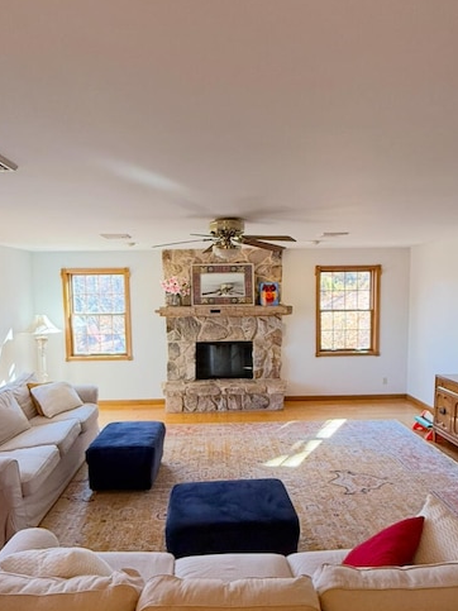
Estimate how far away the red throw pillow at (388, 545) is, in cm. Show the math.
Opposite edges: (342, 564), (423, 532)
True span ≈ 36.7 cm
Span in pixels = √((423 - 342)² + (564 - 532)²) = 87 px
Focal length ≈ 460 px
Distance = focal length · true span / span in pixels = 460 · 36.7 / 87 = 194.0 cm
